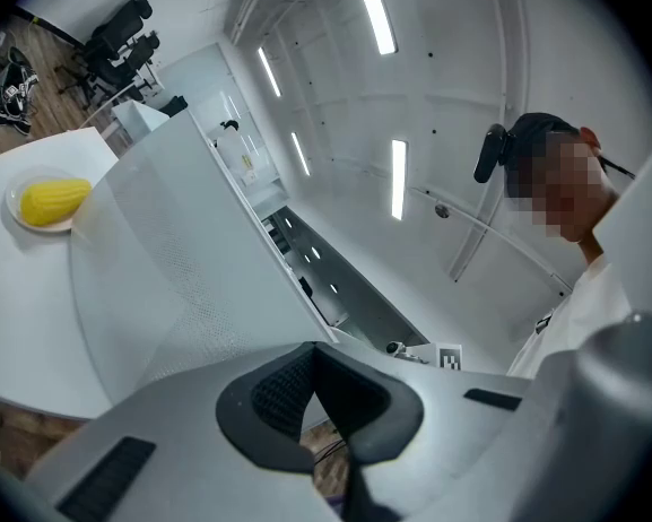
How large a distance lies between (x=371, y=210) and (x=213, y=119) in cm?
482.2

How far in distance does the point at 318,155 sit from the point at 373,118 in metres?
2.32

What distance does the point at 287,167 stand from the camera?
16.763ft

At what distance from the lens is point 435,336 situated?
104.93 inches

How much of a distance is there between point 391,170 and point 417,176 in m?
0.62

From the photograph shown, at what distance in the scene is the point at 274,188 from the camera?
527.9cm

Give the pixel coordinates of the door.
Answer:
[180,268]

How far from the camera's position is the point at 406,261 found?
3.56 meters

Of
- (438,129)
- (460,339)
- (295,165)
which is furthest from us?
(295,165)

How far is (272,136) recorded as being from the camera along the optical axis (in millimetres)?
4265

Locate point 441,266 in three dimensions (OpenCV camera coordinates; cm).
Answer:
(236.7, 10.7, 318.2)

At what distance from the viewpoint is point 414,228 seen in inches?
131.35

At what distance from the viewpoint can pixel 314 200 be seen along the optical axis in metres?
5.48

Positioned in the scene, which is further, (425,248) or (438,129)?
(425,248)

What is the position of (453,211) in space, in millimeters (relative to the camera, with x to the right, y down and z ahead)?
(1588, -600, 1826)

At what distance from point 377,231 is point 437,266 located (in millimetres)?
1587

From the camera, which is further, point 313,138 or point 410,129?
point 313,138

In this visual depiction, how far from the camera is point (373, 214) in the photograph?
429.8 centimetres
